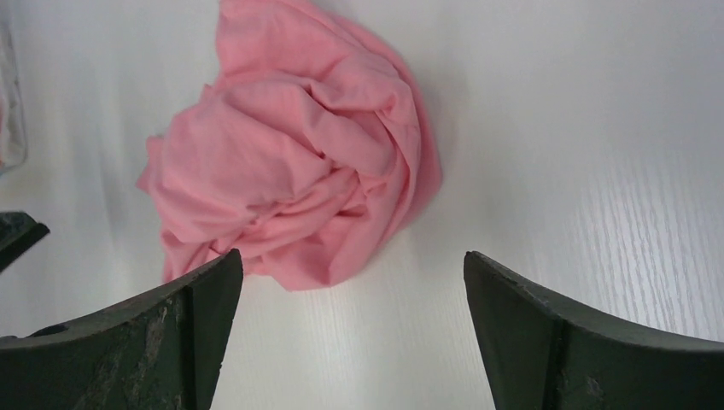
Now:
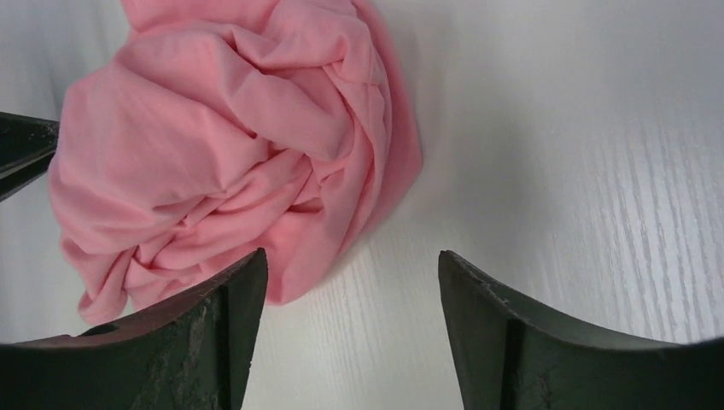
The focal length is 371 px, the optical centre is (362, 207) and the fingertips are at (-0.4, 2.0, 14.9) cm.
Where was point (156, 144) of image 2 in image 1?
[249, 161]
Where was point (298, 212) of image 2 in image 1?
[344, 216]
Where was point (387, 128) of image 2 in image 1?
[418, 156]
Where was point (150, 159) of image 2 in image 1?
[245, 171]
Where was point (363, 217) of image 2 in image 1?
[396, 221]
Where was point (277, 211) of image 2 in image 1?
[329, 214]
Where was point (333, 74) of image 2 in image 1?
[383, 117]
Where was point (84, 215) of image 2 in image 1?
[184, 212]
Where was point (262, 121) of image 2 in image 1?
[333, 148]
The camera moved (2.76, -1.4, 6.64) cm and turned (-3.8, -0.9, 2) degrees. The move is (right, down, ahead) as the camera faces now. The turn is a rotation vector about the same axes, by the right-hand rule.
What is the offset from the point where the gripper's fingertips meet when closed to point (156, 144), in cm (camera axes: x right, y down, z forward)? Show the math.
Match in image 1: (249, 161)
Lens distortion: small
With the camera's turn undone = (249, 161) rotated by (3.8, 0.9, -2) degrees = (252, 140)
Disparity in x = 252 - 156 = 96 px
Pixels from centre = 252 - 362 = -110 px
Depth = (focal length * move right - pixels from centre * move ahead) / disparity = (371 * 2.76 - (-110) * 6.64) / 96 = (1023.96 - (-730.4)) / 96 = 1754.36 / 96 = 18.3 cm
Right of the camera = (x - centre x) * depth / focal length = (156 - 362) * 18.3 / 371 = -10.2 cm
Down from the camera = (y - centre y) * depth / focal length = (144 - 207) * 18.3 / 371 = -3.1 cm
From the fingertips = (right, down, depth) - fingertips = (-10.2, -3.1, 18.3) - (-0.4, 2.0, 14.9) = (-9.8, -5.1, 3.4) cm
Between the fingers? no
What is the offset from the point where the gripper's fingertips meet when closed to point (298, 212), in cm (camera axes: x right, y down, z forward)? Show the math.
Match in image 1: (344, 216)
Lens distortion: small
With the camera's turn undone = (344, 216) rotated by (3.8, 0.9, -2) degrees = (350, 192)
Disparity in x = 350 - 298 = 52 px
Pixels from centre = 350 - 362 = -12 px
Depth = (focal length * move right - pixels from centre * move ahead) / disparity = (371 * 2.76 - (-12) * 6.64) / 52 = (1023.96 - (-79.68)) / 52 = 1103.64 / 52 = 21.2 cm
Right of the camera = (x - centre x) * depth / focal length = (298 - 362) * 21.2 / 371 = -3.7 cm
Down from the camera = (y - centre y) * depth / focal length = (212 - 207) * 21.2 / 371 = 0.3 cm
From the fingertips = (right, down, depth) - fingertips = (-3.7, 0.3, 21.2) - (-0.4, 2.0, 14.9) = (-3.3, -1.7, 6.3) cm
Between the fingers? no
